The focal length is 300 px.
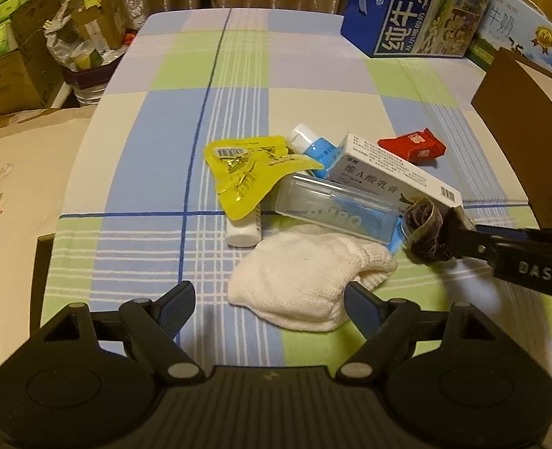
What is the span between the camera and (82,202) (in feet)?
0.756

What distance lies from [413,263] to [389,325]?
175 millimetres

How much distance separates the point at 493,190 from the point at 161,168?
0.372 metres

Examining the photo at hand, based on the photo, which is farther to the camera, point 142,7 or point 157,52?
point 142,7

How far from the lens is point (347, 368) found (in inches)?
2.44

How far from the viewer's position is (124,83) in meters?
0.312

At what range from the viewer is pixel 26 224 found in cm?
48.8

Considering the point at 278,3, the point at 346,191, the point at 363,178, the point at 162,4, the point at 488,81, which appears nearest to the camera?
the point at 346,191

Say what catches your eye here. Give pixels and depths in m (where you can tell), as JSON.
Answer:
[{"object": "white knitted cloth", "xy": [302, 280], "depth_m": 0.172}, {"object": "clear case", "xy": [337, 208]}, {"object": "yellow pouch", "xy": [250, 168], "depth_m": 0.221}, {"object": "white bottle", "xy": [242, 232], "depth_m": 0.213}, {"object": "blue tube", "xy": [313, 145], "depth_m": 0.254}, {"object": "scrunchie", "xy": [424, 232], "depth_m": 0.209}]

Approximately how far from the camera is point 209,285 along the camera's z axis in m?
0.211

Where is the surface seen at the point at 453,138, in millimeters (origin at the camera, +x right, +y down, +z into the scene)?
(229, -109, 323)

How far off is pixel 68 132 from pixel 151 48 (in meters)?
0.463

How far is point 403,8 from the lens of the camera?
317 millimetres

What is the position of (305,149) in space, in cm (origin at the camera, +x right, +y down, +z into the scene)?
(2.6, -6.5, 25.5)

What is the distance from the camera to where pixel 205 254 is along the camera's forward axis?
0.223m

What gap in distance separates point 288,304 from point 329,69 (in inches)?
12.77

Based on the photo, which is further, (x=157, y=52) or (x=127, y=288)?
(x=157, y=52)

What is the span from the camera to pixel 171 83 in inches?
12.47
